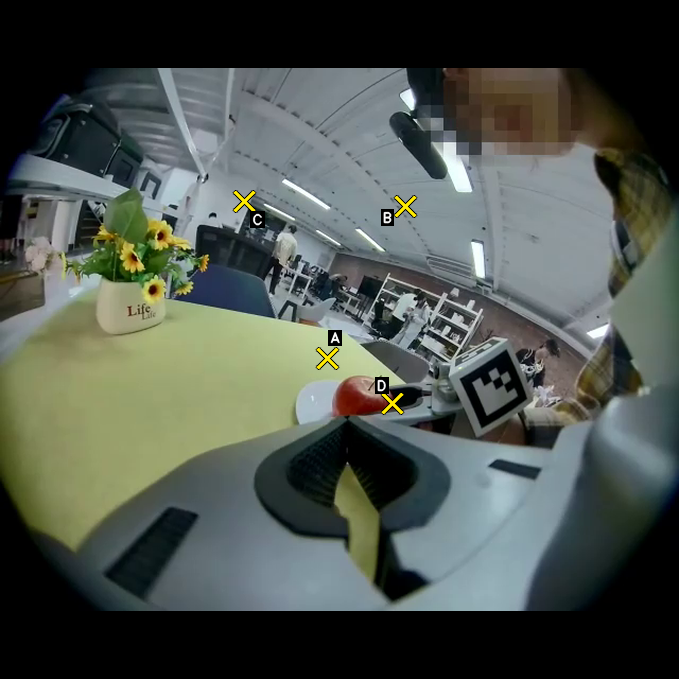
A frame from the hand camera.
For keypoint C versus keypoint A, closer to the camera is keypoint A.
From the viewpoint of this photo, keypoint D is 0.2 m away.
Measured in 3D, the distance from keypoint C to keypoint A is 6.0 m.
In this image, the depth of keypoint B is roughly 2.5 m.
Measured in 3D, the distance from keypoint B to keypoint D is 3.7 m.
